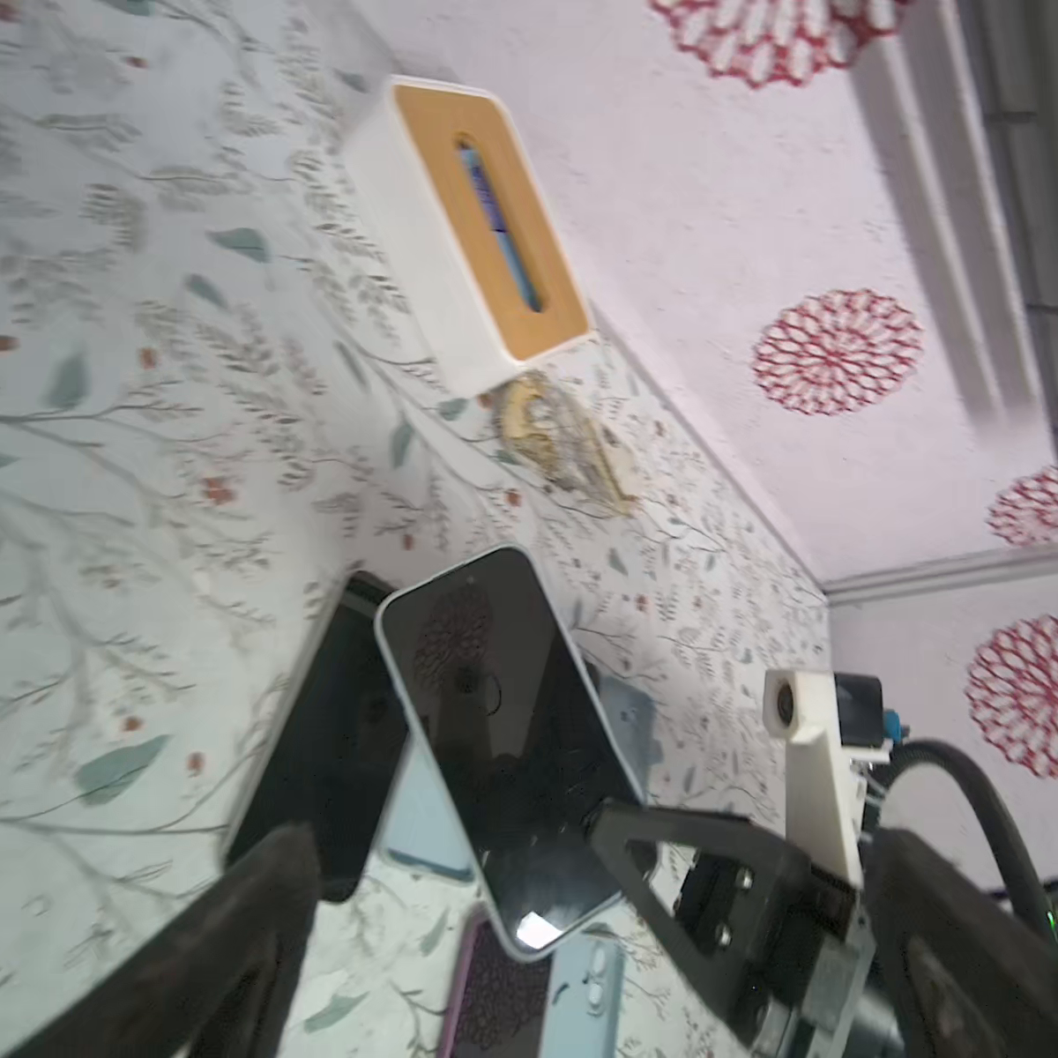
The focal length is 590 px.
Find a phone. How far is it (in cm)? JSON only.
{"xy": [532, 696], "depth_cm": 27.8}
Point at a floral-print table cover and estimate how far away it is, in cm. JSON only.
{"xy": [127, 416], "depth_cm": 25.8}
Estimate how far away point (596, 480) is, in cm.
48.0
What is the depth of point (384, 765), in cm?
30.8
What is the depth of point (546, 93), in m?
0.46
